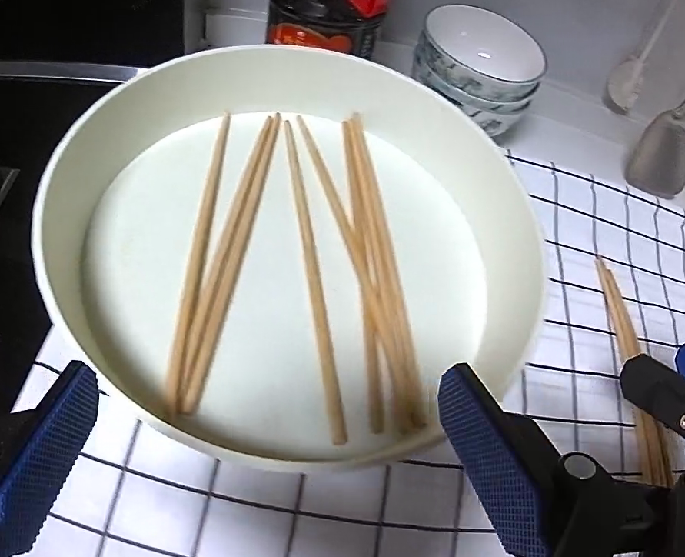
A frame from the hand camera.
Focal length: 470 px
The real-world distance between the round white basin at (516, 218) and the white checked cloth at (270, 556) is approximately 24.1 centimeters.
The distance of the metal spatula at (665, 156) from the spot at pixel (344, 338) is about 40.8 centimeters.
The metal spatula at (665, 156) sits 40.7 centimeters from the camera.
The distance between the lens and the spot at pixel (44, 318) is 24.6 centimeters.
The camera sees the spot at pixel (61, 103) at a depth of 34.5 centimeters.
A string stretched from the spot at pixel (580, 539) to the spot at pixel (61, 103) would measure 45.0 centimeters.
